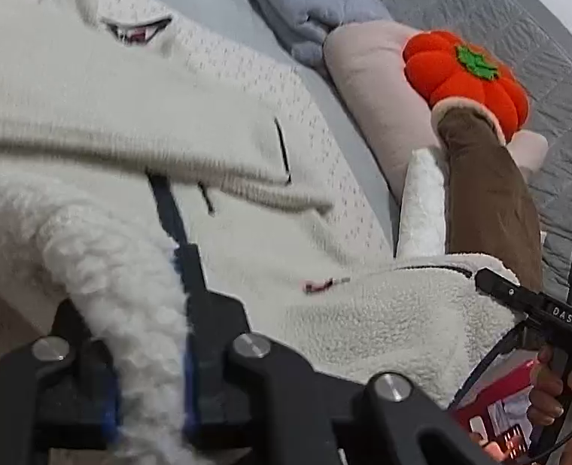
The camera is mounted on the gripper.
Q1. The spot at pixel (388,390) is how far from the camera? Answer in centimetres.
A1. ~8.0 centimetres

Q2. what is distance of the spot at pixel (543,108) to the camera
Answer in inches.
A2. ~51.9 inches

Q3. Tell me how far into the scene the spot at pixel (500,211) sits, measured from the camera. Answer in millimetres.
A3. ~754 millimetres

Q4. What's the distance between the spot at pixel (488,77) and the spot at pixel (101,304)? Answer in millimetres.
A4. ~1167 millimetres

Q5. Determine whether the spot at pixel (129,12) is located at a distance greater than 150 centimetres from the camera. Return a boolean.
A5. false

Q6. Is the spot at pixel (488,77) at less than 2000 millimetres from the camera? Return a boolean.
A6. true

